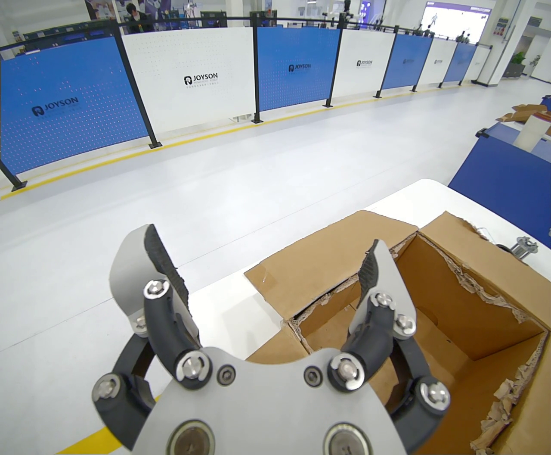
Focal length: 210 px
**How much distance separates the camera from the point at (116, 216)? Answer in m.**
Estimated at 1.579 m.

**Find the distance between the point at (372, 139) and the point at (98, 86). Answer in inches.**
About 120.0 in apart.

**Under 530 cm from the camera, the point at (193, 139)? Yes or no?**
yes

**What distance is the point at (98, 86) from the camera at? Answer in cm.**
Roughly 178.9 cm from the viewpoint.

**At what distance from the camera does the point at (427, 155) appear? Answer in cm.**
Maybe 234.8 cm.

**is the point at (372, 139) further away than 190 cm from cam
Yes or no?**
yes

